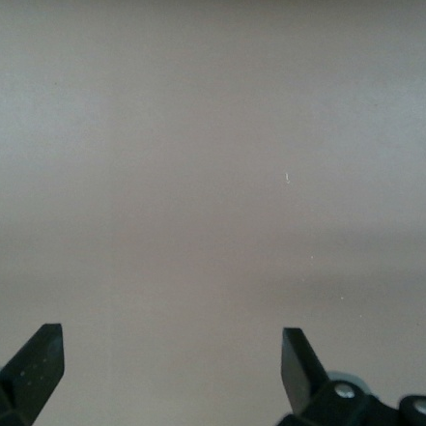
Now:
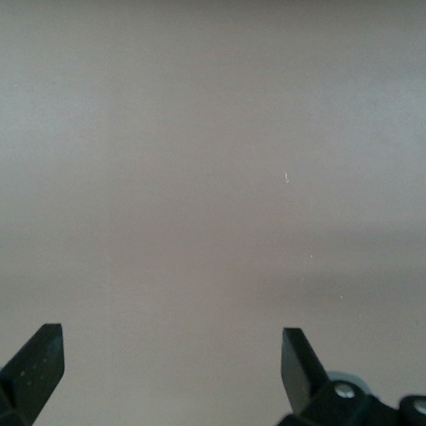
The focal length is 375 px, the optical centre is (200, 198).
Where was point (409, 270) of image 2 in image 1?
[409, 271]
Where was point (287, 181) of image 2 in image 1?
[288, 181]
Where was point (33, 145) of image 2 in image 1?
[34, 145]
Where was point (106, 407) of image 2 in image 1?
[106, 407]
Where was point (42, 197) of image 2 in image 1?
[43, 197]
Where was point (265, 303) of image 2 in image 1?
[265, 304]
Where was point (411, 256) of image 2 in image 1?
[411, 257]
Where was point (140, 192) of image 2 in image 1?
[141, 193]
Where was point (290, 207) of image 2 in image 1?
[291, 207]
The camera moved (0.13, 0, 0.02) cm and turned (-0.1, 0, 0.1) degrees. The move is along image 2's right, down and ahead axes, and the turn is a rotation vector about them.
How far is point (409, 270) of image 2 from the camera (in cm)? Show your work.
Match in image 1: (409, 271)
Lens distortion: small
Without the rotation = (409, 271) rotated by (0.1, 0, -0.1) degrees = (409, 270)
Shift in x = 409 - 409 = 0 px, too small to triangulate
Depth by eye ≈ 55.9 cm
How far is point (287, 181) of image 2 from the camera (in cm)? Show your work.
Match in image 1: (288, 181)
Lens distortion: small
Without the rotation = (288, 181) rotated by (0.1, 0, -0.1) degrees = (288, 180)
Shift in x = 288 - 287 = 1 px, too small to triangulate
Depth by eye ≈ 54.5 cm
